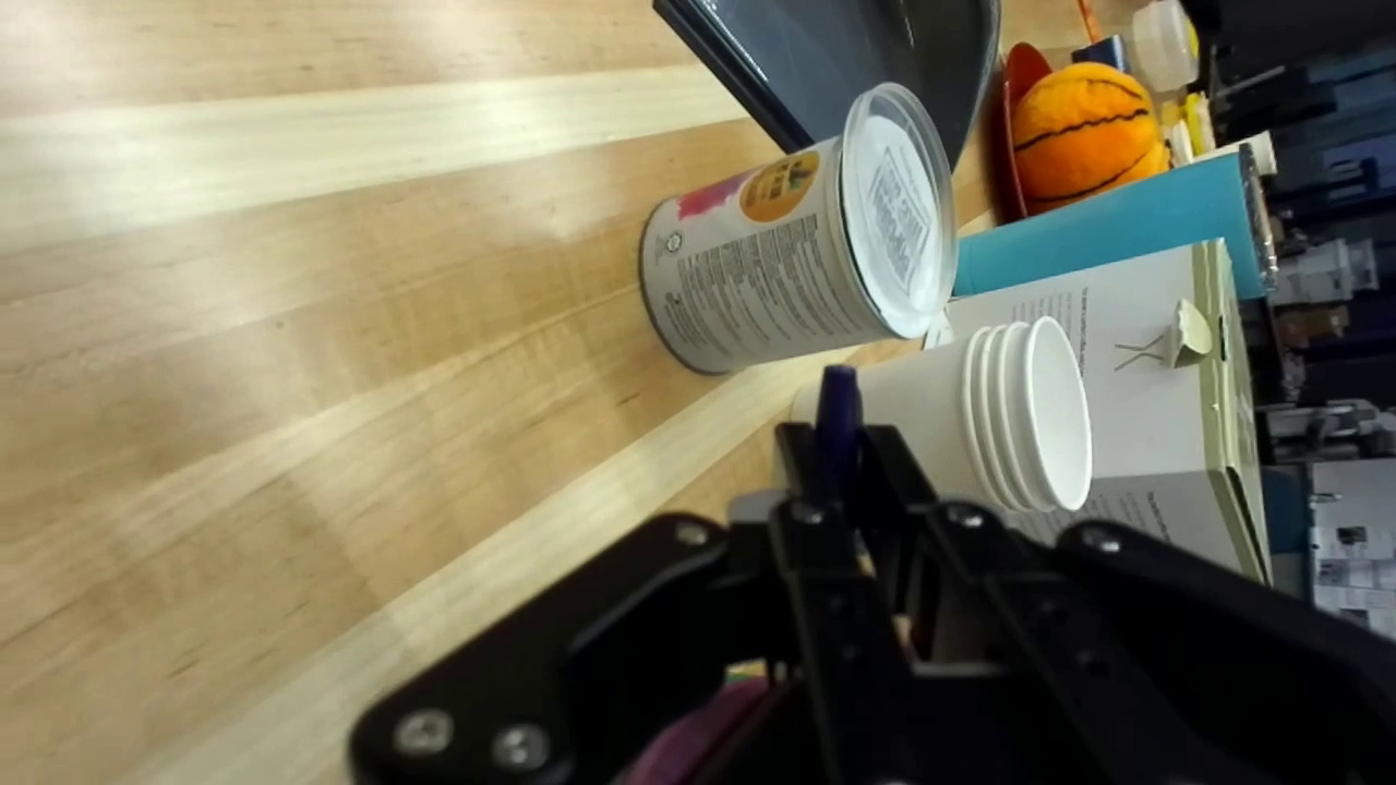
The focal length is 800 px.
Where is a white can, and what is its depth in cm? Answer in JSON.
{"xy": [797, 257], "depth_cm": 25.8}
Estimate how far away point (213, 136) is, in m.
0.193
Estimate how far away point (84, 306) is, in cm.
16.9
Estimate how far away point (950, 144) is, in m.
0.499
